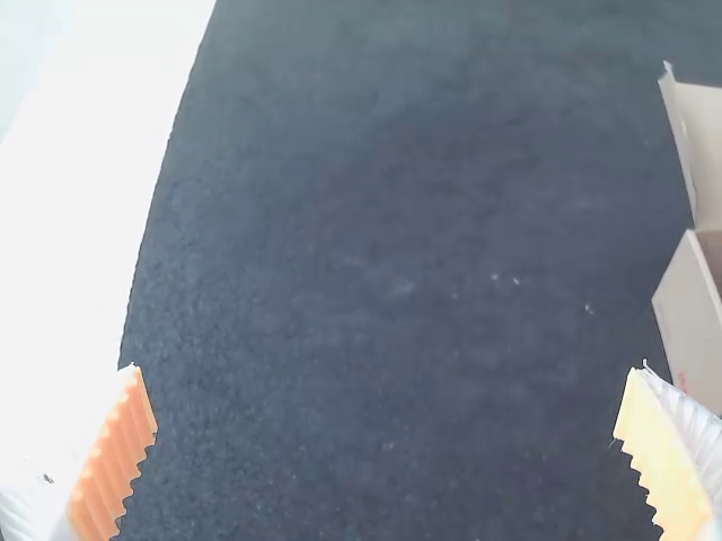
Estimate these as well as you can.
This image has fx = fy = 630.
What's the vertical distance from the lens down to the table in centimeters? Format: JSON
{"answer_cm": 38.2}
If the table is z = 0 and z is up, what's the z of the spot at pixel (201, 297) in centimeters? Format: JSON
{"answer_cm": 0.0}
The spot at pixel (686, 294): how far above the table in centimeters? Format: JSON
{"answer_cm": 5.9}
